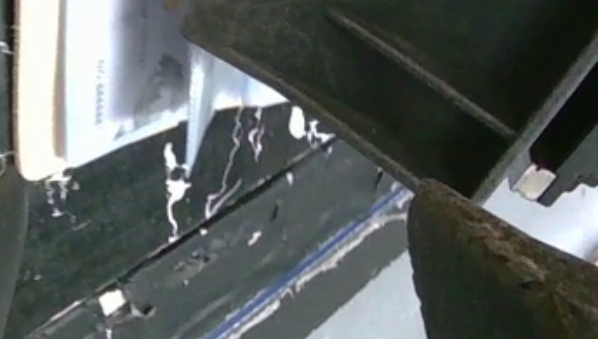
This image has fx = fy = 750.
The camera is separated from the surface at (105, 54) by 20 cm.
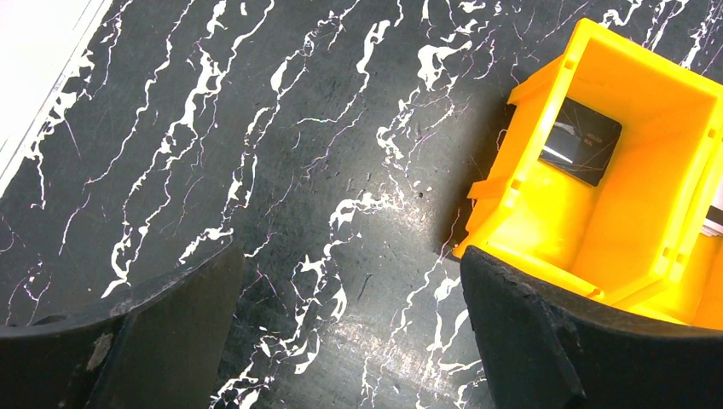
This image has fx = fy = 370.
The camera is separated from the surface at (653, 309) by 32 cm.
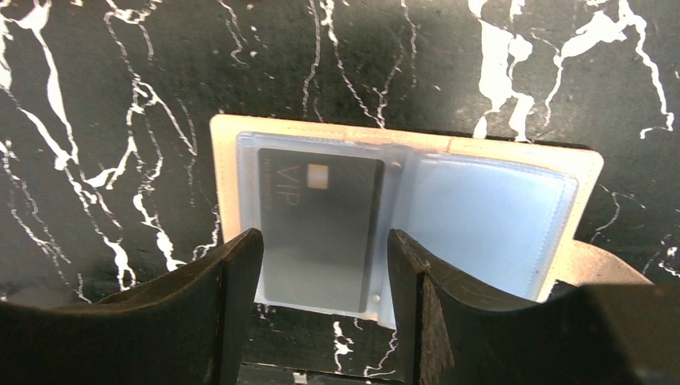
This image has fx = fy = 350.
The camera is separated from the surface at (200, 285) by 9 cm.
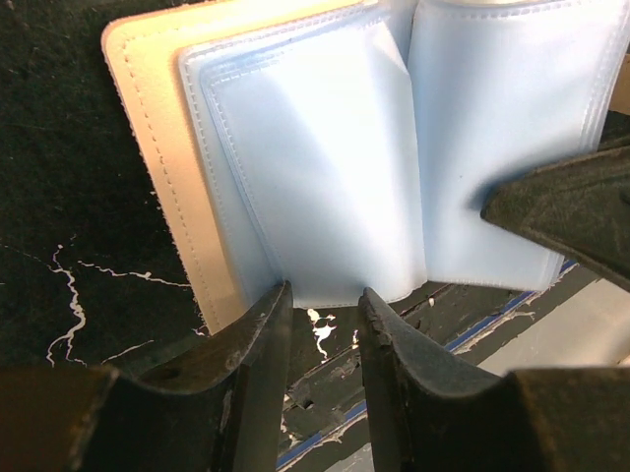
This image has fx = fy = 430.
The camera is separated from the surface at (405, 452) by 6 cm.
